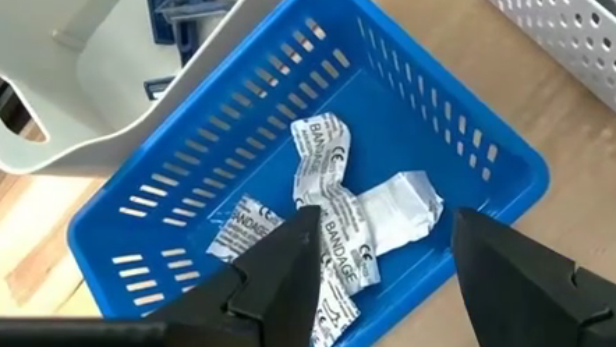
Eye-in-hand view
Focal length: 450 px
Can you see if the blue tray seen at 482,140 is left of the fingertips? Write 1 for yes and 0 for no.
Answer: 0
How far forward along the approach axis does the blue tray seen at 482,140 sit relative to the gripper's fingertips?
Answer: 0.045 metres
